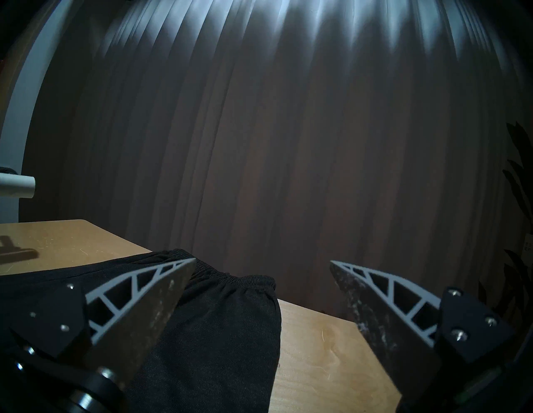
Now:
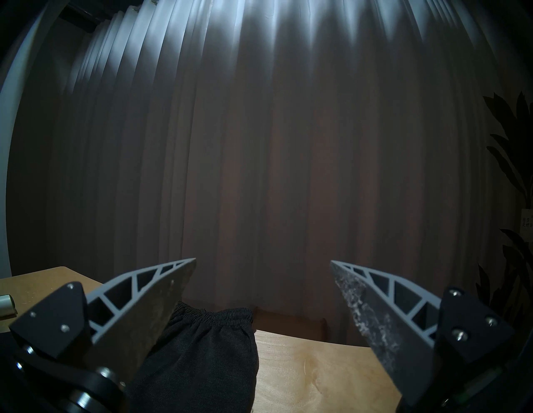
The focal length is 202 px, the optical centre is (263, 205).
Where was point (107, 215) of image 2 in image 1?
[126, 180]
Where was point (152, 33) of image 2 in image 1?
[194, 8]
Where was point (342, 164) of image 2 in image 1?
[366, 164]
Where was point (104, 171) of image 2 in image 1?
[129, 137]
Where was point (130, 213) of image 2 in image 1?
[150, 181]
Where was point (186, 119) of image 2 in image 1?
[219, 98]
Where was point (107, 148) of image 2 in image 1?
[135, 115]
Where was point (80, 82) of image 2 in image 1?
[113, 47]
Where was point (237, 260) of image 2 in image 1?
[249, 241]
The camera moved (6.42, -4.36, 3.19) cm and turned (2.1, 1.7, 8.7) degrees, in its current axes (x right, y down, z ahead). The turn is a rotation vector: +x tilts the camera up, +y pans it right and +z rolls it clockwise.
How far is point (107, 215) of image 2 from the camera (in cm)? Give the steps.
Match in image 1: (126, 180)
Lens distortion: too large to triangulate
Estimated depth ≈ 133.0 cm
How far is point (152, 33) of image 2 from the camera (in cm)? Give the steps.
Match in image 1: (194, 8)
Lens distortion: too large to triangulate
Estimated depth ≈ 127.7 cm
